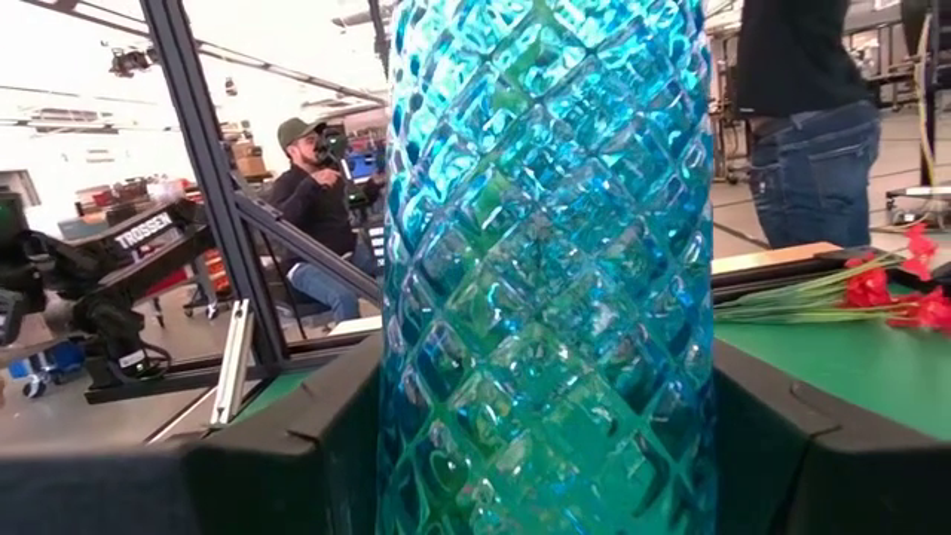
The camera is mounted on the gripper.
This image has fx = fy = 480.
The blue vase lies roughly 30 mm from the fingertips.
